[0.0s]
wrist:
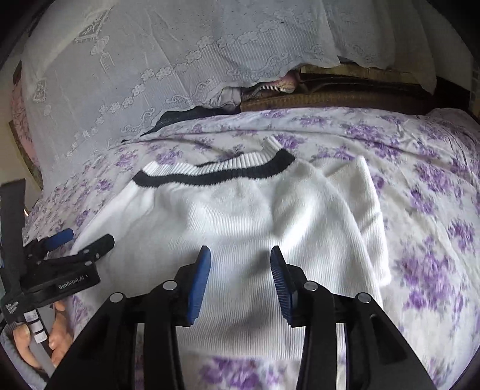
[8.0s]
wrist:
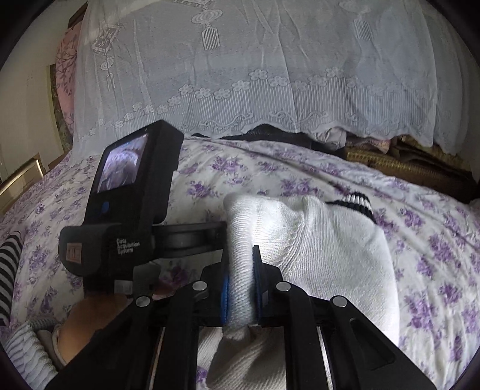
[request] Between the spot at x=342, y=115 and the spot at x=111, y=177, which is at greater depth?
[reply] spot at x=342, y=115
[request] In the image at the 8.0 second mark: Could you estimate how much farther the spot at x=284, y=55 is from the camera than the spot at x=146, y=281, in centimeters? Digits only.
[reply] 29.2
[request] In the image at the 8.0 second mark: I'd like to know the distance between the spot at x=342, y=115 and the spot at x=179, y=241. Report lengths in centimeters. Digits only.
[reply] 52.3
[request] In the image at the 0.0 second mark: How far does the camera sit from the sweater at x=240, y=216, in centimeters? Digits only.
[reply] 17.6
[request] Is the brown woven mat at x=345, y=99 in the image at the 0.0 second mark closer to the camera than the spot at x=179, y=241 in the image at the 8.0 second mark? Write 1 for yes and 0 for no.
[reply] 0
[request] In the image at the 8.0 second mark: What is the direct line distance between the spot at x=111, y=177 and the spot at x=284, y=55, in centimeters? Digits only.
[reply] 52.5
